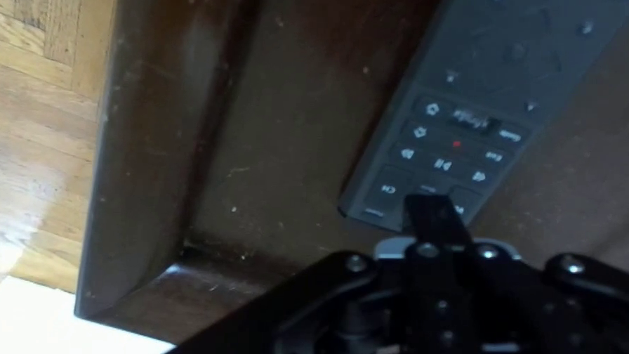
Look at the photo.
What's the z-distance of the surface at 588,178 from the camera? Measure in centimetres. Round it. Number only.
19

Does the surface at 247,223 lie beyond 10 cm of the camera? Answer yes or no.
Yes.

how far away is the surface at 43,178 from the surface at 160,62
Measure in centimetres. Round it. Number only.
114

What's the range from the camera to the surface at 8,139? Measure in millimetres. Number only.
1083

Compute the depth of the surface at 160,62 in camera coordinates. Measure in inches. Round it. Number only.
6

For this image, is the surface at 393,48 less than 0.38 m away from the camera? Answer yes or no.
Yes.

